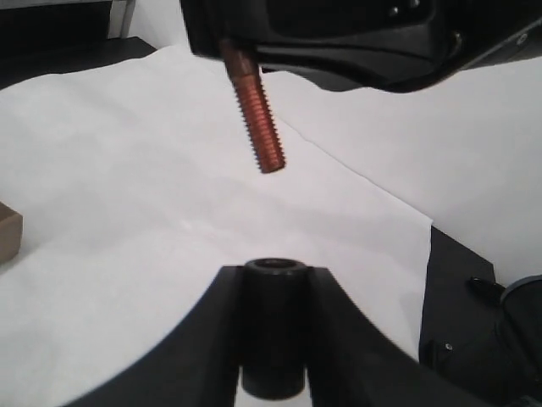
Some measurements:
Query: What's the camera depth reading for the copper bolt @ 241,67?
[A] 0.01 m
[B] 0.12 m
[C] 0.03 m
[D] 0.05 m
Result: [B] 0.12 m
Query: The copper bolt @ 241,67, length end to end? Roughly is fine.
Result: 0.04 m
